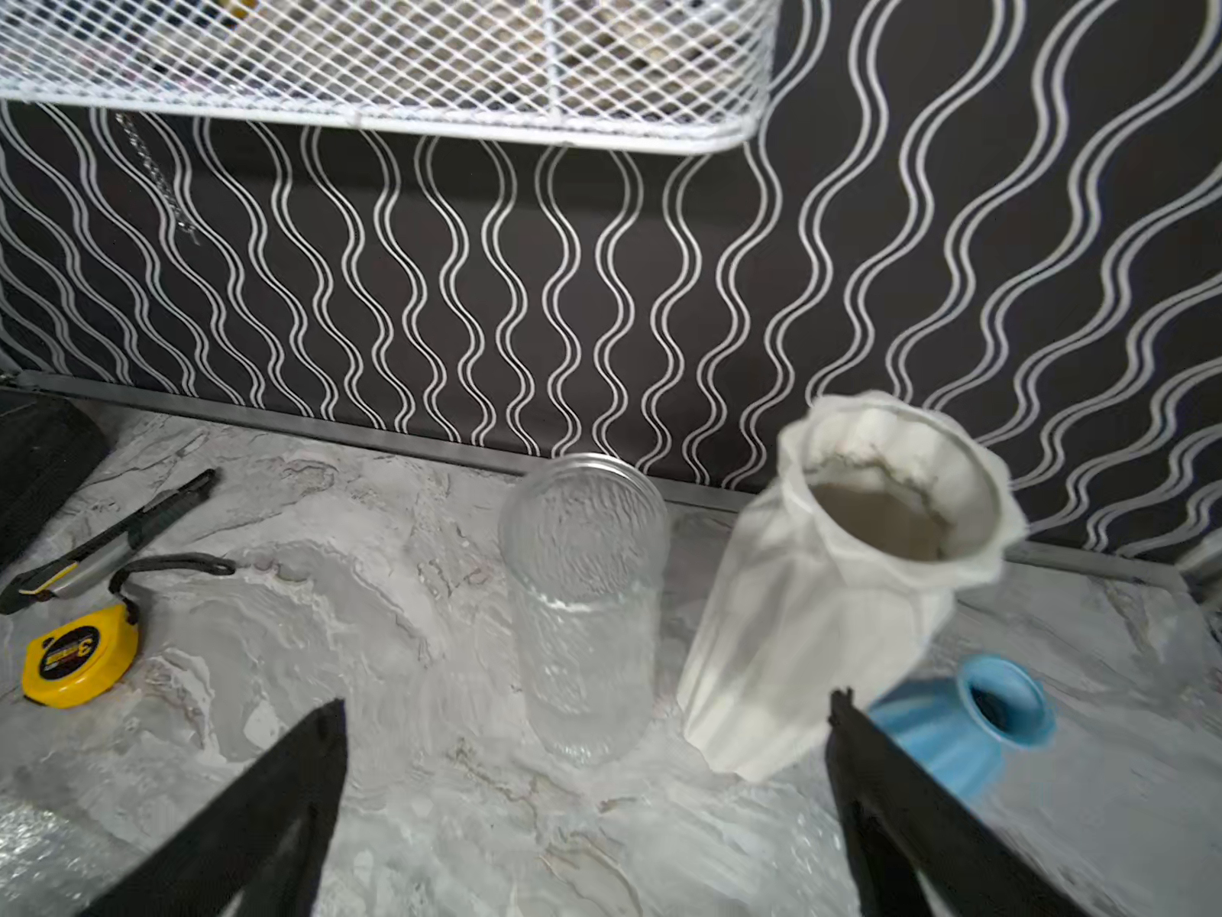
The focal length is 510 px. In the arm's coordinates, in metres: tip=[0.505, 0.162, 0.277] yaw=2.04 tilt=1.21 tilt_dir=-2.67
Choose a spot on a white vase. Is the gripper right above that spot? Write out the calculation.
White vase: at (835, 604)
Spot straight below the gripper: (592, 890)
Offset right in the image ≈ 0.078 m
Offset up in the image ≈ 0.054 m
Image right, in the arm's axes = (cos(yaw), sin(yaw)) = (cos(2.04), sin(2.04)) = (-0.452, 0.892)
Image up, in the arm's axes = (-sin(yaw), cos(yaw)) = (-0.892, -0.452)
Move = offset right × image right + offset up × image up = 0.078 × (-0.452, 0.892) + 0.054 × (-0.892, -0.452) = (-0.083, 0.045) m
Goal = tip + move = (0.505, 0.162) + (-0.083, 0.045) = (0.422, 0.207) m
Length of the move = √((-0.083)² + 0.045²) = 0.094 m
Lined up (within 0.02 m)? 0.094 ≥ 0.02, so no
